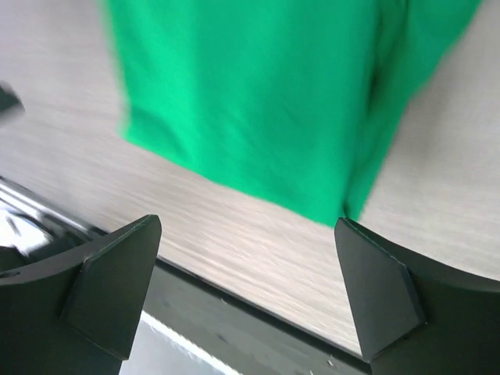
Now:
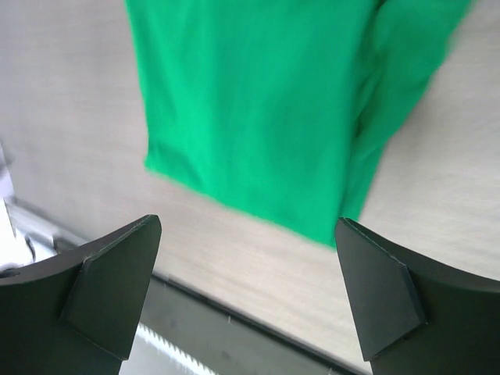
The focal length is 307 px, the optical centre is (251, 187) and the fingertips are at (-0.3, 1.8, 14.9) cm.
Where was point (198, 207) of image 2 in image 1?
[187, 183]
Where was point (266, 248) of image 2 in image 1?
[263, 228]
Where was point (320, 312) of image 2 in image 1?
[320, 297]
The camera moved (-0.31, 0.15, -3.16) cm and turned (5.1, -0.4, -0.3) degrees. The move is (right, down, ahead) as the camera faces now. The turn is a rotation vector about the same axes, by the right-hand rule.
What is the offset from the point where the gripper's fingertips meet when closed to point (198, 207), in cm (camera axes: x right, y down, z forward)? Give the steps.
Same point in image 1: (187, 183)
Lens distortion: small
Without the rotation = (187, 183) rotated by (-5.1, 0.4, 0.3) degrees = (189, 210)
Shift in x = 189 − 198 = -9 px, too small to triangulate
Estimated depth ≈ 33.2 cm
Right of the camera = (x − centre x) × depth ÷ focal length = (198 − 251) × 33.2 ÷ 307 = -5.7 cm
Down from the camera = (y − centre y) × depth ÷ focal length = (207 − 187) × 33.2 ÷ 307 = 2.2 cm
Offset = (right, down, depth) − fingertips = (-5.7, 2.2, 33.2) − (-0.3, 1.8, 14.9) = (-5.4, 0.4, 18.3) cm
Would closing now pinch that exact spot? no
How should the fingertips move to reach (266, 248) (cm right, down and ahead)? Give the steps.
Same point in image 1: (263, 228)
Lens distortion: small
Without the rotation = (263, 228) rotated by (-5.1, 0.4, 0.3) degrees = (265, 256)
Shift in y = 256 − 248 = 8 px, too small to triangulate
Estimated depth ≈ 29.6 cm
Right of the camera = (x − centre x) × depth ÷ focal length = (266 − 251) × 29.6 ÷ 307 = 1.4 cm
Down from the camera = (y − centre y) × depth ÷ focal length = (248 − 187) × 29.6 ÷ 307 = 5.9 cm
Offset = (right, down, depth) − fingertips = (1.4, 5.9, 29.6) − (-0.3, 1.8, 14.9) = (1.7, 4.1, 14.7) cm
Would closing now pinch that exact spot? no
